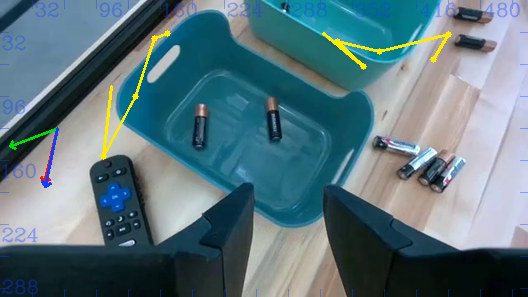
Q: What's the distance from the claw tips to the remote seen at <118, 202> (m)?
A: The fingertips are 0.209m from the remote seen at <118, 202>.
